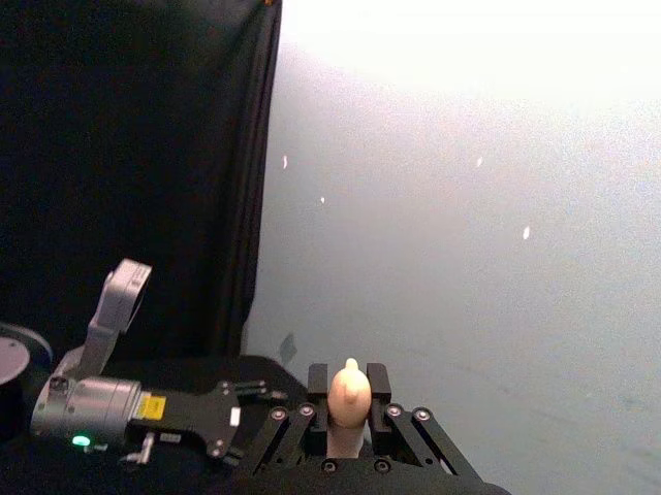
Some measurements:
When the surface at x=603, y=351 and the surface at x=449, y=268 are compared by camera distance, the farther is the surface at x=449, y=268.
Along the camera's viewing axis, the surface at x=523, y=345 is 45 cm out.
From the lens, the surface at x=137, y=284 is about 30 cm away.
